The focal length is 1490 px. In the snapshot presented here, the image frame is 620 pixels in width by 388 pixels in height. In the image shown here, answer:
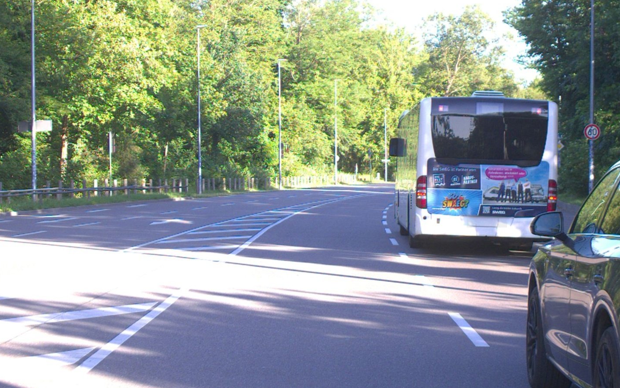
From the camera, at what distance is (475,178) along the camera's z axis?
26.1m

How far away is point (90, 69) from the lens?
216 ft

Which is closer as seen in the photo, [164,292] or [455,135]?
[164,292]

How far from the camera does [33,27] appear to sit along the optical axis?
2624 inches

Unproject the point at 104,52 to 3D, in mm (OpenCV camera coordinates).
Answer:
(-8982, -6118, 64816)

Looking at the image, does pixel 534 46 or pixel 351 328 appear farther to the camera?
pixel 534 46

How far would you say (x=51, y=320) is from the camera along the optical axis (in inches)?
584

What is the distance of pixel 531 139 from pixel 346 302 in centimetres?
911

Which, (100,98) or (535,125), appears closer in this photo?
(535,125)

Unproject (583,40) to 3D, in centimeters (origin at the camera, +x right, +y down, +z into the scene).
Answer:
(1364, -758, 7454)

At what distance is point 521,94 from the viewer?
2659cm

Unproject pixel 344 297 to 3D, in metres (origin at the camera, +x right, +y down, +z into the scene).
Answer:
(0.43, 1.28, 18.58)

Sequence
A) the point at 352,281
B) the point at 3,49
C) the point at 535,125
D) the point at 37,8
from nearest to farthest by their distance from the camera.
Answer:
1. the point at 352,281
2. the point at 535,125
3. the point at 3,49
4. the point at 37,8

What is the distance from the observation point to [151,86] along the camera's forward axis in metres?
67.6

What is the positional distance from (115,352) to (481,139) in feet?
47.7

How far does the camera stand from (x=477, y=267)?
24878mm

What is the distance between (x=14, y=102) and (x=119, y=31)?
323 inches

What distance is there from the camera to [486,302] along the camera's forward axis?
18.3 m

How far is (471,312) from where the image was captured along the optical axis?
16948 mm

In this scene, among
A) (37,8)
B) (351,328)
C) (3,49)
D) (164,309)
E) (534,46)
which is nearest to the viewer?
(351,328)

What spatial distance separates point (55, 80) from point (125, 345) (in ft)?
177

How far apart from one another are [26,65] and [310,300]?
4723 centimetres

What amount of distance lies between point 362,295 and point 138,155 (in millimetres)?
59526
